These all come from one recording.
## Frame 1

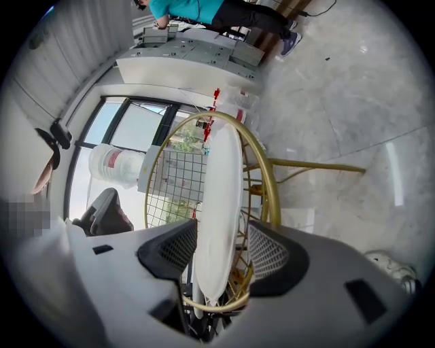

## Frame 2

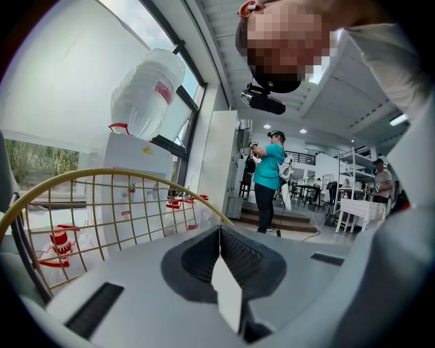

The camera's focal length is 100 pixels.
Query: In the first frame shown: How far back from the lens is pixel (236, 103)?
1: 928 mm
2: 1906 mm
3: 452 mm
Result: 1
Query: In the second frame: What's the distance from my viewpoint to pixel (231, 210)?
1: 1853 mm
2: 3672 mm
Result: 1
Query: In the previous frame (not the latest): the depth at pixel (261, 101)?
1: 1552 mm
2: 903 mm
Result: 2
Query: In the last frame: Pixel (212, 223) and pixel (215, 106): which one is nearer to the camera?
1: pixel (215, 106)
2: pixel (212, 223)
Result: 2
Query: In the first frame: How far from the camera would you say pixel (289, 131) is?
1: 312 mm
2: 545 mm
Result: 2
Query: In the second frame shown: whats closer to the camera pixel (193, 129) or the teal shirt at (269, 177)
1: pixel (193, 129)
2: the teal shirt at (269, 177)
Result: 2
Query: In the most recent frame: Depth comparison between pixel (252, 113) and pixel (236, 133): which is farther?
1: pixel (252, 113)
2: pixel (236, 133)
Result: 1
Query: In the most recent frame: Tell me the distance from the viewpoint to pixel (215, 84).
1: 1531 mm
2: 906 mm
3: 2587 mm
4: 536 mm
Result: 1
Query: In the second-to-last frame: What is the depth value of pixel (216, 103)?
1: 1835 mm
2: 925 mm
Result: 2
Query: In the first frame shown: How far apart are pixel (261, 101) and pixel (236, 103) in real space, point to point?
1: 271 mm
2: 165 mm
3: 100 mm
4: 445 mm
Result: 1
